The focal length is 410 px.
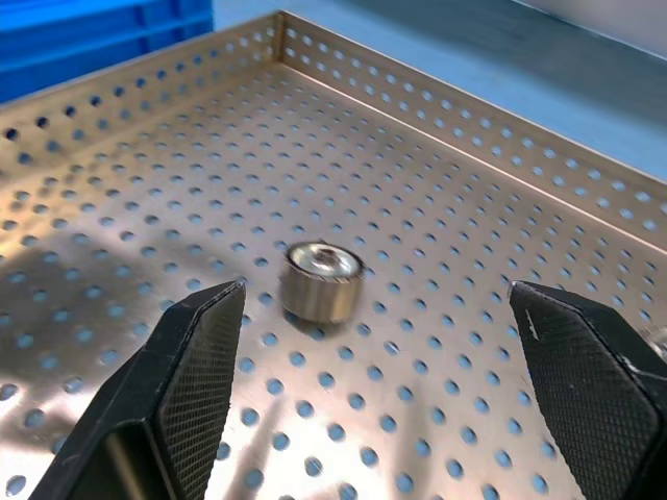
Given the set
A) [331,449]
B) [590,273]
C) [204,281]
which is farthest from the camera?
[590,273]

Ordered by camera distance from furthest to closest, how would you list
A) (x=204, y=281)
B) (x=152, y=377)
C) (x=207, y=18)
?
(x=207, y=18) → (x=204, y=281) → (x=152, y=377)

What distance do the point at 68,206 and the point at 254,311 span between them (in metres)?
0.113

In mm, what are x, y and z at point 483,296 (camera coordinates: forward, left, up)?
(207, -77, -22)

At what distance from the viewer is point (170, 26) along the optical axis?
0.261 meters

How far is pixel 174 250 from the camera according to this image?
197 millimetres

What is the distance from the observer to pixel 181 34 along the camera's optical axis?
27.1 cm

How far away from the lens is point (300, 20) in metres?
0.302

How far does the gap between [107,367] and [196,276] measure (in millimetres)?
53

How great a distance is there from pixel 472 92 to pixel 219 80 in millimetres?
205

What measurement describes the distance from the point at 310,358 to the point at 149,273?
0.084 m

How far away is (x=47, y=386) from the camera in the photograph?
149 millimetres

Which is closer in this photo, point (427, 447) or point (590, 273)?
point (427, 447)

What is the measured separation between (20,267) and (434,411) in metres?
0.190

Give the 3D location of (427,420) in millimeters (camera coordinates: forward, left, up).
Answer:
(163, -38, -67)

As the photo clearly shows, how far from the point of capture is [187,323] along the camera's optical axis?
0.073 metres

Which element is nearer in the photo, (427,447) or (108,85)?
(427,447)

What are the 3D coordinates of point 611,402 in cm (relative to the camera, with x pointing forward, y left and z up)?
(6.4, -4.4, -2.4)

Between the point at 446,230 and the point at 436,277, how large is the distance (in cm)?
3.7

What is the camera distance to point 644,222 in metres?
0.252

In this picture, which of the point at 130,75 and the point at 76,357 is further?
the point at 130,75

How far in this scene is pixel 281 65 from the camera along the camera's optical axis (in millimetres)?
328

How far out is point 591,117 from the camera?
343 mm
